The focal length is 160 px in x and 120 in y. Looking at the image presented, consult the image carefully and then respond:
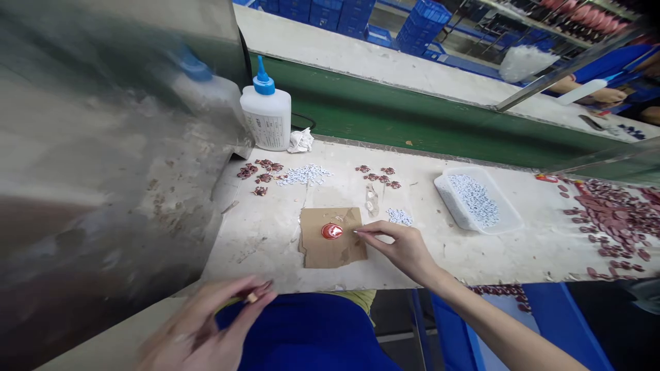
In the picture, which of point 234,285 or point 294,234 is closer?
point 234,285

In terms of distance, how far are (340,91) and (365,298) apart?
82.4cm

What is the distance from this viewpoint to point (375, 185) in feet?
1.281

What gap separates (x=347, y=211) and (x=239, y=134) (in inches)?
10.96

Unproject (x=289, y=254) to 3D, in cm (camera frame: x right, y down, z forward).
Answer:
(-6.5, 16.0, 28.5)

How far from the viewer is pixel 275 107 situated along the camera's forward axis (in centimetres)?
24.2

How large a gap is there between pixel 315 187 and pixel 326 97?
39.9 cm

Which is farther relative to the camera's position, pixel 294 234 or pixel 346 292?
pixel 346 292

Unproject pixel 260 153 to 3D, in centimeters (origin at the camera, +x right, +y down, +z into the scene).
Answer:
(-14.7, -9.8, 35.9)

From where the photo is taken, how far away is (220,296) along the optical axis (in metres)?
0.132

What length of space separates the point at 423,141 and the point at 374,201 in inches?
13.58

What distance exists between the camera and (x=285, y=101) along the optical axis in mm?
245

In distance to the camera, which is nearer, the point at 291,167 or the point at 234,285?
the point at 234,285

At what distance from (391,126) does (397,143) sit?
0.309 feet

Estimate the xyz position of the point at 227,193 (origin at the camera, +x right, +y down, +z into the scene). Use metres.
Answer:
(-0.188, 0.018, 0.304)

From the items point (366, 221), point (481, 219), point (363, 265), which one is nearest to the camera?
point (363, 265)

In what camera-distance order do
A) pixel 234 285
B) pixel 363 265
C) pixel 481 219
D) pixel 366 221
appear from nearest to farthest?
pixel 234 285 < pixel 363 265 < pixel 366 221 < pixel 481 219

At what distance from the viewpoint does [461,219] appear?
14.91 inches

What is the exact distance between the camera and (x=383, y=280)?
0.981 feet

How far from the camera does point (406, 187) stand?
40.9cm

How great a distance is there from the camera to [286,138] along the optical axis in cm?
33.2

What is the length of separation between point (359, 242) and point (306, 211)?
13.5cm

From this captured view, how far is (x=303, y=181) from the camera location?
1.149 ft
